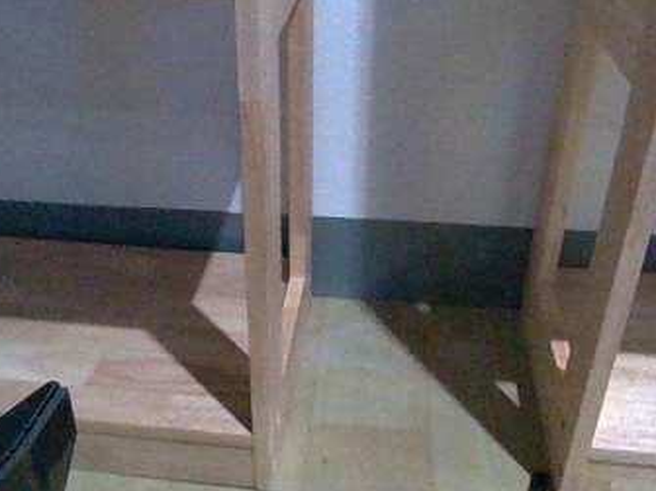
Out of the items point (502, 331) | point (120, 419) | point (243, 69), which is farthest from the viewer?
point (502, 331)

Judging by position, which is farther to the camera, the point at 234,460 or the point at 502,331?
the point at 502,331

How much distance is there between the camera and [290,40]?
0.724 meters

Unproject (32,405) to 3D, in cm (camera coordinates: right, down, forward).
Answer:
(-3.4, 1.8, 8.9)

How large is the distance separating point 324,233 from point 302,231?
5.6 cm

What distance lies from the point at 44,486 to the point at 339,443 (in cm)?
70.6

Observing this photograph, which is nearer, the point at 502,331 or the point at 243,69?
the point at 243,69

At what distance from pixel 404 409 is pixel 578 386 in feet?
0.674

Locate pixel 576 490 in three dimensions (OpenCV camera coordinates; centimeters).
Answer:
(22.7, 22.4, 71.3)

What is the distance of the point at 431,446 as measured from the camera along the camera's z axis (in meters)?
0.772

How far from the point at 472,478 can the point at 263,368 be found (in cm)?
24.2

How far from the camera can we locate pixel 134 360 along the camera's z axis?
770 millimetres

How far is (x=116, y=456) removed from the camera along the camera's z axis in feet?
2.370

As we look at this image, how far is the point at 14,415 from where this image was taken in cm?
8.6

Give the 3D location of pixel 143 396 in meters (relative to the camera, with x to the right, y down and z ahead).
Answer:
(-0.173, 0.142, 0.729)

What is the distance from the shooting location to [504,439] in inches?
30.83

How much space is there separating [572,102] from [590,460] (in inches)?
13.11

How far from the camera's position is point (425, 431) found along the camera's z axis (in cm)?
79.0

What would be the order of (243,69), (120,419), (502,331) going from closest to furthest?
(243,69) < (120,419) < (502,331)

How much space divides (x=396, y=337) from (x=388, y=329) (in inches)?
0.73

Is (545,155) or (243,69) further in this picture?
(545,155)

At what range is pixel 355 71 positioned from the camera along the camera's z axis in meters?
0.807

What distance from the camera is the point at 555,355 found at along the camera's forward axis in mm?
789
